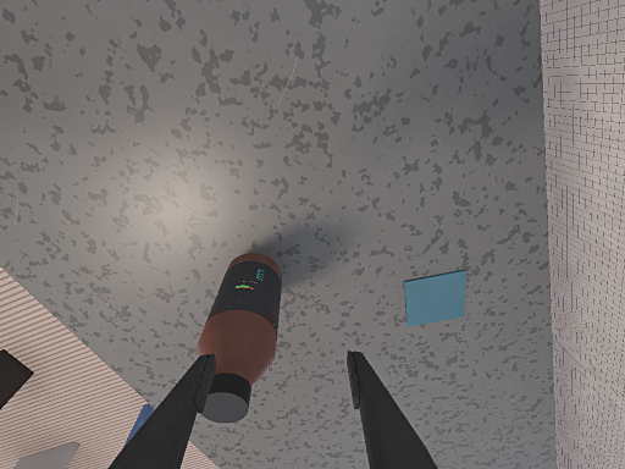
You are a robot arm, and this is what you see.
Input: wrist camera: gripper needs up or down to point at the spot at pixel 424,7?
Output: Up
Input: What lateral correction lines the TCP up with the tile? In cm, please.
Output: Right: 15.1cm
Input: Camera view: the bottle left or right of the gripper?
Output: Left
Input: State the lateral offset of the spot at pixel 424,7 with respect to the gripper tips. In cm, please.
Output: Right: 9.7cm
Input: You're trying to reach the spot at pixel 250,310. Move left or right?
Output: Left
